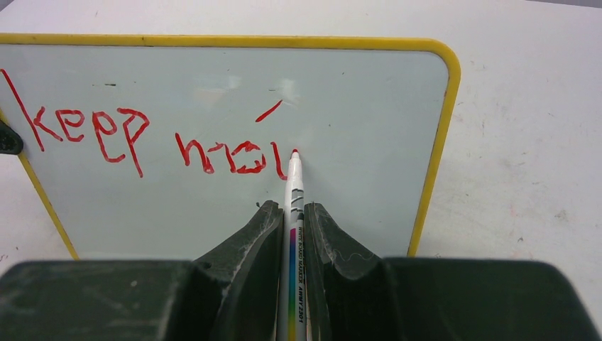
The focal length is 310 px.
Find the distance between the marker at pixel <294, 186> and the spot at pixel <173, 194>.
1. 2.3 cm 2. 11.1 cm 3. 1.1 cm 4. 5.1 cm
2. 11.1 cm
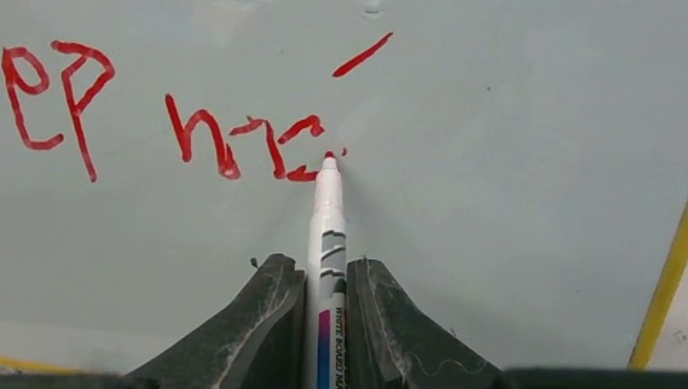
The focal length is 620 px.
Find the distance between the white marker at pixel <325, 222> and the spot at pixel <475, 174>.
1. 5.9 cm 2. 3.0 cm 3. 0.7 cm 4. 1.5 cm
1. 5.9 cm
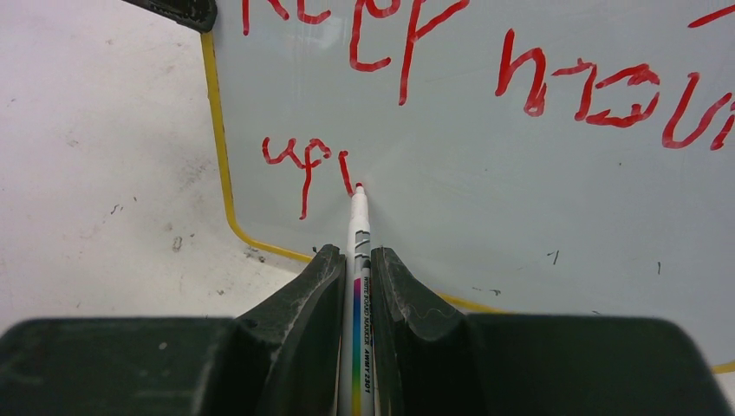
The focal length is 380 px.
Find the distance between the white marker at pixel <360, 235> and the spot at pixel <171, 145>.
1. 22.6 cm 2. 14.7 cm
1. 22.6 cm
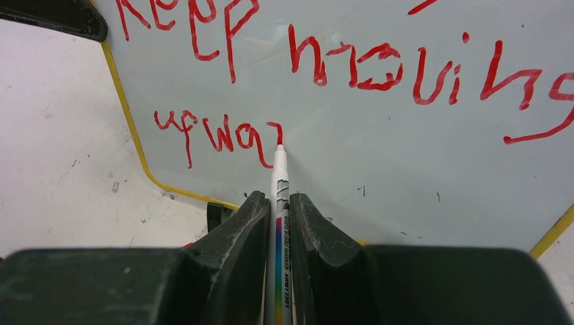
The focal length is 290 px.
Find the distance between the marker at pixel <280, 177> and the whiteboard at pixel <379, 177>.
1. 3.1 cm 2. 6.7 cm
2. 6.7 cm
